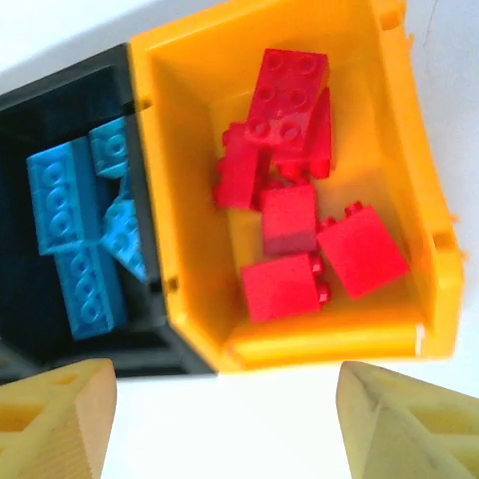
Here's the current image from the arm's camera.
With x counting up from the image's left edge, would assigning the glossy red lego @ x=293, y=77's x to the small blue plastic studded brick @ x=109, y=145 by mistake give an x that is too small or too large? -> Too large.
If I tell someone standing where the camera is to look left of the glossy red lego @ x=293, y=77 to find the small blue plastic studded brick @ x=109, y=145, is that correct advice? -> Yes.
